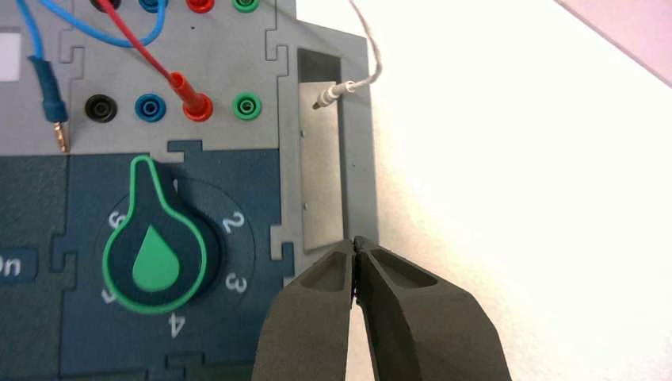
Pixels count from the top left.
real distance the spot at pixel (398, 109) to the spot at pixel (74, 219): 21.3 centimetres
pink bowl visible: NO
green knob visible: YES
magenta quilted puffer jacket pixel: magenta quilted puffer jacket not found
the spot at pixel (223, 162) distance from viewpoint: 16.2 centimetres
